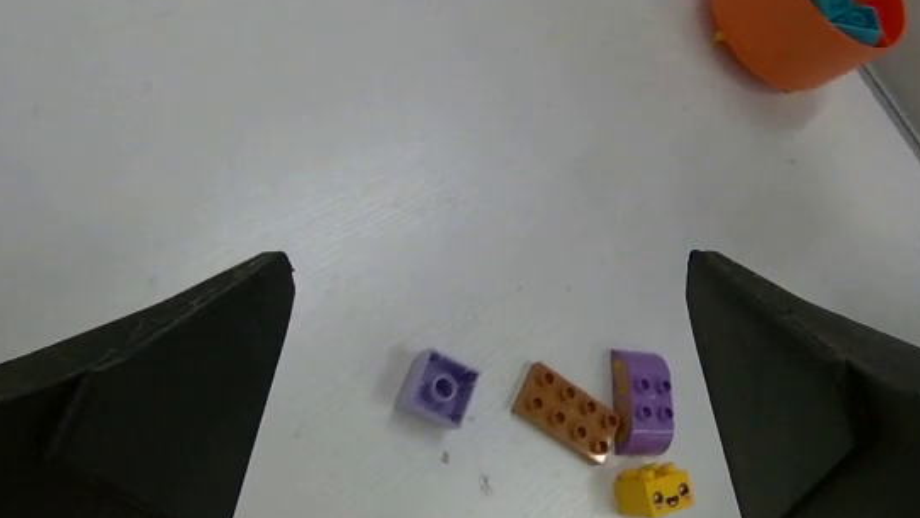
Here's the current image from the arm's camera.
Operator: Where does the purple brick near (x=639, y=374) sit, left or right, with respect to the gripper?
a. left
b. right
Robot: b
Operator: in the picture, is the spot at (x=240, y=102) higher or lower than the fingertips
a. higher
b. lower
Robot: a
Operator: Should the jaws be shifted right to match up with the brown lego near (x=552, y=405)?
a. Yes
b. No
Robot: a
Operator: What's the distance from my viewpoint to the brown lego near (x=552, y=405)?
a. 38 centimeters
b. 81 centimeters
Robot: a
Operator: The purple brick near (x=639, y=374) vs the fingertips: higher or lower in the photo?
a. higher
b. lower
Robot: b
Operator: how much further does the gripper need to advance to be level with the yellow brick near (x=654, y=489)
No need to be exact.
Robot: 2 centimeters.
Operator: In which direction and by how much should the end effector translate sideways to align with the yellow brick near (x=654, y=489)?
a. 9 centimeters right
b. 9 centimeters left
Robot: a
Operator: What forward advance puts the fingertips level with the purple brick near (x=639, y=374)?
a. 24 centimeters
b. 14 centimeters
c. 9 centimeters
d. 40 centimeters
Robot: c
